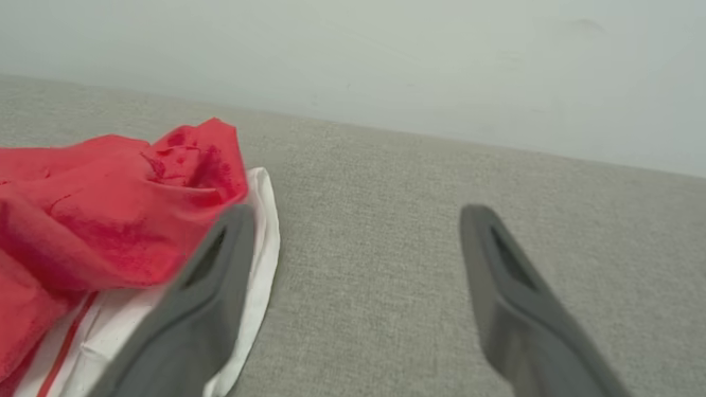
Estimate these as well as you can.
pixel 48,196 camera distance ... 8.8 inches.
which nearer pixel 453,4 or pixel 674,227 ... Pixel 674,227.
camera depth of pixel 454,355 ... 9.5 inches.
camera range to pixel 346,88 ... 23.3 inches.
